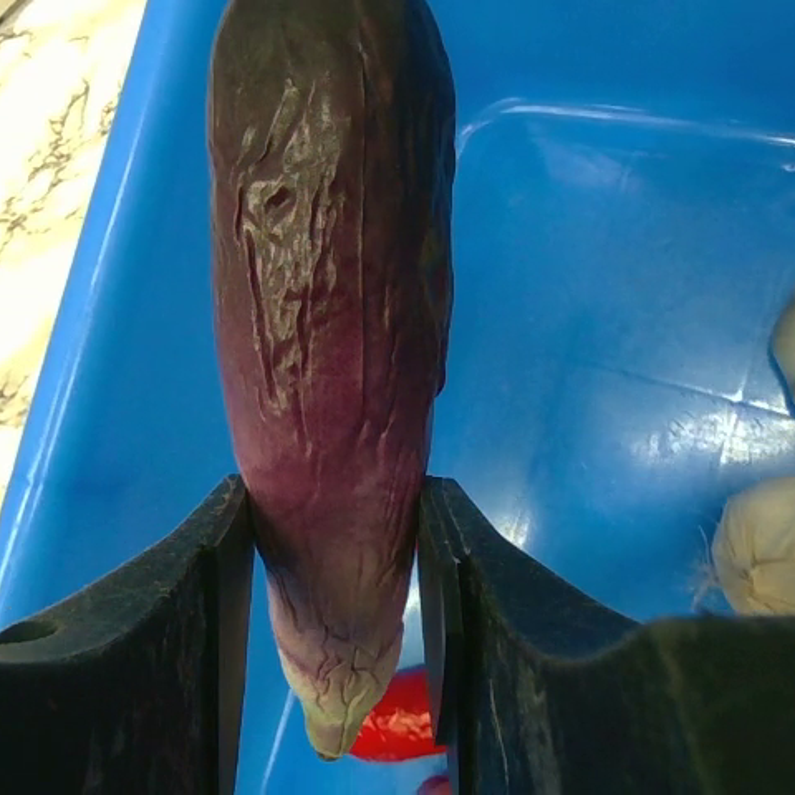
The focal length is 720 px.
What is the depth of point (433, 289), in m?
0.113
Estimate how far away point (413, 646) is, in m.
0.241
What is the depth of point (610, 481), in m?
0.235
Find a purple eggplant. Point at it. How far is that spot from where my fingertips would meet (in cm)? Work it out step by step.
Where the fingertips would meet: at (341, 491), depth ≈ 14.9 cm
Purple eggplant: at (330, 298), depth ≈ 10.7 cm
Forward = object depth - fingertip depth = 10.7 - 14.9 = -4.2 cm
Right of the fingertips ≈ 0.0 cm
Down from the fingertips ≈ -3.4 cm
Straight-line distance = sqrt(forward^2 + right^2 + down^2) = sqrt((-4.2)^2 + 0.0^2 + (-3.4)^2) = 5.4 cm
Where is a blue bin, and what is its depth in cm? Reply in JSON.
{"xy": [98, 381], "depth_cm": 17.8}
